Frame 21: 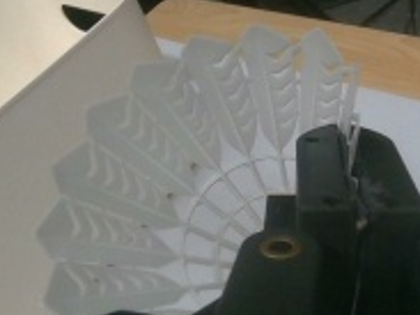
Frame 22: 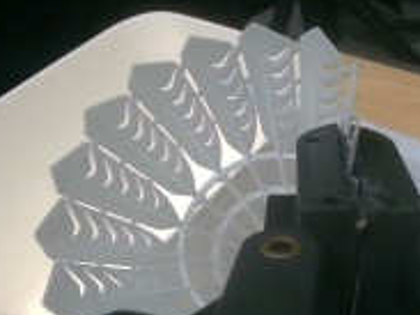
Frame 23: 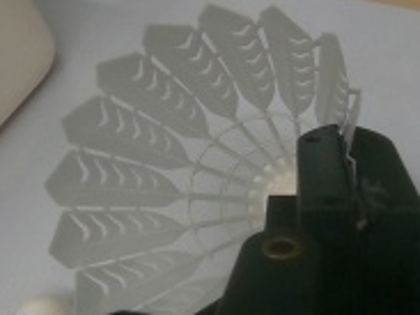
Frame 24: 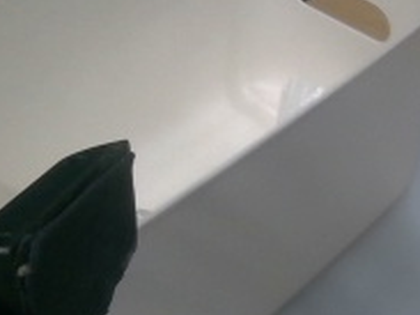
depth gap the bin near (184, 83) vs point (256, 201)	19 cm
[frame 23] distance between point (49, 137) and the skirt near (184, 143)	18 cm
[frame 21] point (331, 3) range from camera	157 cm
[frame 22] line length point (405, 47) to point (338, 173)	149 cm
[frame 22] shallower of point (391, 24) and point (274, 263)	Point (274, 263)
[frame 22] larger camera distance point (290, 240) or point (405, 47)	Point (405, 47)
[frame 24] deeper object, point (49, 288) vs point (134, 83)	Point (134, 83)
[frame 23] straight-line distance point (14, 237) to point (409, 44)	24 cm
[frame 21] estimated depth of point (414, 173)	32 cm
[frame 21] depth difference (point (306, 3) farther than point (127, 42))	121 cm
